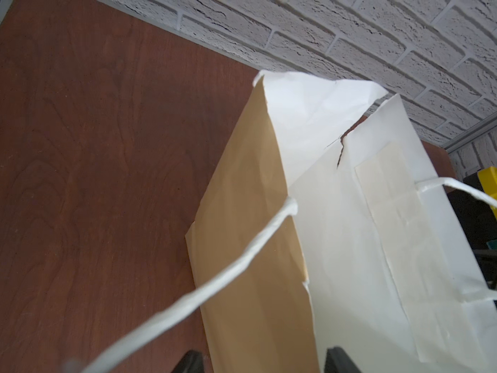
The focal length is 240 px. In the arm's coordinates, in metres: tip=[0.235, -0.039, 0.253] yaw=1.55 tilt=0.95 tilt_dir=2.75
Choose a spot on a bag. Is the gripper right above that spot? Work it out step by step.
Bag: pixel (408, 275)
Spot straight below the gripper: (179, 333)
Gap right in the picture ≈ 0.136 m
Gap up in the picture ≈ 0.043 m
Picture right, in the arm's axes = (cos(yaw), sin(yaw)) = (cos(1.55), sin(1.55)) = (0.021, 1.000)
Picture up, in the arm's axes = (-sin(yaw), cos(yaw)) = (-1.000, 0.021)
Move = gap right · picture right + gap up · picture up = 0.136 · (0.021, 1.000) + 0.043 · (-1.000, 0.021) = (-0.040, 0.137) m
New position = tip + move = (0.235, -0.039) + (-0.040, 0.137) = (0.195, 0.098) m
Length of the move = √((-0.040)² + 0.137²) = 0.143 m
Lined up (within 0.02 m)? 0.143 ≥ 0.02, so no
